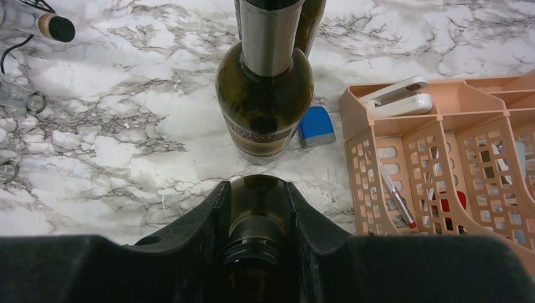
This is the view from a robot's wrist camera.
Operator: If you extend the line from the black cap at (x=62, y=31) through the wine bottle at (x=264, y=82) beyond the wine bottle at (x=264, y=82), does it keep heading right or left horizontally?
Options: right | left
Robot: right
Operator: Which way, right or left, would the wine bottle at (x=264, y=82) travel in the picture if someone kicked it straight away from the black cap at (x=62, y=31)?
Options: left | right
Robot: right
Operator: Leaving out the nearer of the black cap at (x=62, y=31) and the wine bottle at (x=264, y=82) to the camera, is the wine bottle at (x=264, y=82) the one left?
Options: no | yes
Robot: no
